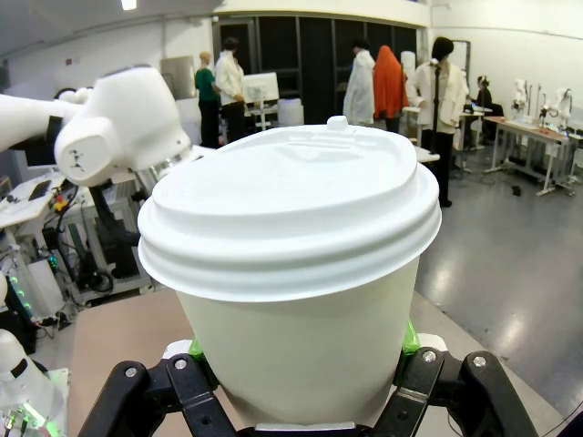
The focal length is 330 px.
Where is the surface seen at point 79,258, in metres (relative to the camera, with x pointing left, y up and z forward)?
(1.474, -0.222, 1.974)

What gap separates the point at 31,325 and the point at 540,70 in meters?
7.819

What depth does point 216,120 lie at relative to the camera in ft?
14.719

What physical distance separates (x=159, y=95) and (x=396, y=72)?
4.426 m

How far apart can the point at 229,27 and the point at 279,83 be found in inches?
60.46

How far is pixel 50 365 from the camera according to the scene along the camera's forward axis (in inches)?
60.13

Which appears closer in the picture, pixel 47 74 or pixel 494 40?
pixel 47 74

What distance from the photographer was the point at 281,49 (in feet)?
19.689

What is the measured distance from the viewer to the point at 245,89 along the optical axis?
4630 millimetres

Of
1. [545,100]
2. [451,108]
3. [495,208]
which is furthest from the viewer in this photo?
[545,100]

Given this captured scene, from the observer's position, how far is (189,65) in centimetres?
552.8

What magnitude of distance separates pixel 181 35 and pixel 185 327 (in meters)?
6.144

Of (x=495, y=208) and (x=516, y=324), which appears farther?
(x=495, y=208)

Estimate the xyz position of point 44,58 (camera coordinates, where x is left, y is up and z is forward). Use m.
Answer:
(4.379, 2.964, 4.115)

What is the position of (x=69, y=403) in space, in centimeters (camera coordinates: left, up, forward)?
(46.1, -36.9, 50.5)

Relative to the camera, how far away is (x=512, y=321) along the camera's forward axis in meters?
1.733

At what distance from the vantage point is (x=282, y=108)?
424.6cm

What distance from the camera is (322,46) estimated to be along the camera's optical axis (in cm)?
632.5

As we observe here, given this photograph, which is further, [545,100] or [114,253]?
[545,100]

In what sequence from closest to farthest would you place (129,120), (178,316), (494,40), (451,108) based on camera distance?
1. (129,120)
2. (178,316)
3. (451,108)
4. (494,40)

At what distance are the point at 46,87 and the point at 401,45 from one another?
7.734 metres

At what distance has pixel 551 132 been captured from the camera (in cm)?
327.6

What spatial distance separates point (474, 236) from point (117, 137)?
3.009m
